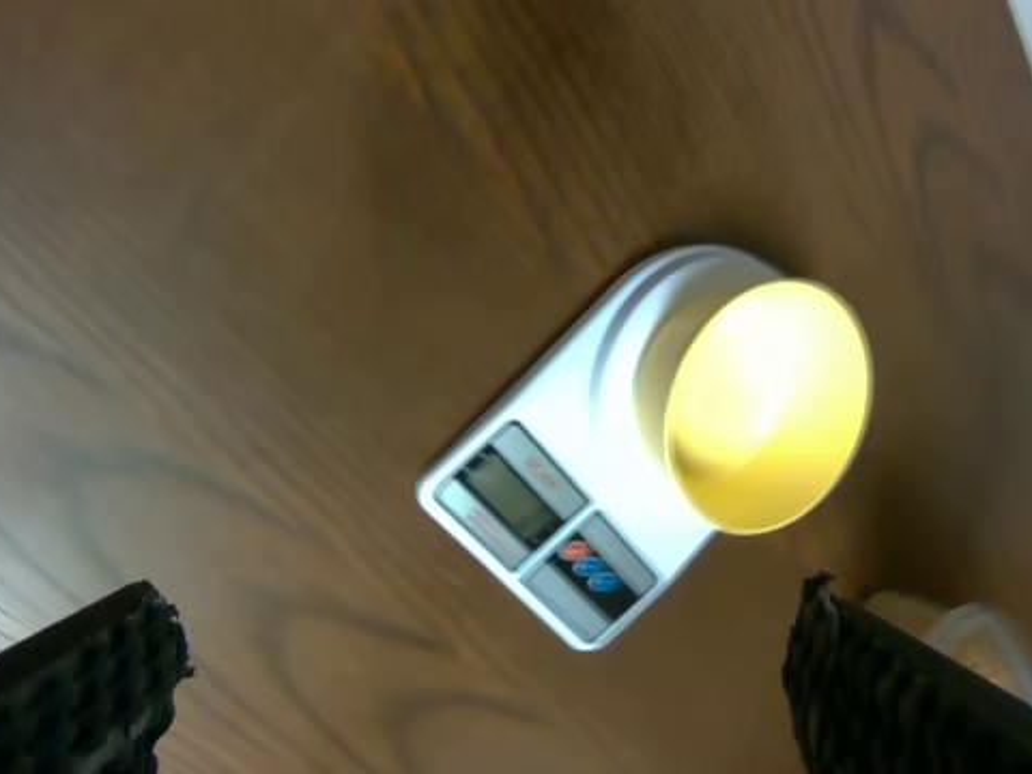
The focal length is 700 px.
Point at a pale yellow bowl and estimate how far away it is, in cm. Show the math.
Location: (766, 411)
Opposite edges: (685, 489), (855, 319)
Size in pixels = √((855 − 685)² + (489 − 319)²) = 240 px
Physical size ≈ 11.3 cm
Distance = focal length × physical size ÷ size in pixels = 700 × 11.3 ÷ 240 = 33.0 cm
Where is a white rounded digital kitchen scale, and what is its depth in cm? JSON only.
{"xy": [551, 491], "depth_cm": 35.8}
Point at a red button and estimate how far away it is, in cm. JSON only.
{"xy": [575, 551], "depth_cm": 37.4}
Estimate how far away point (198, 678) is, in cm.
32.6
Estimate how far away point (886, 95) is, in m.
0.418
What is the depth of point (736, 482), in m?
0.360
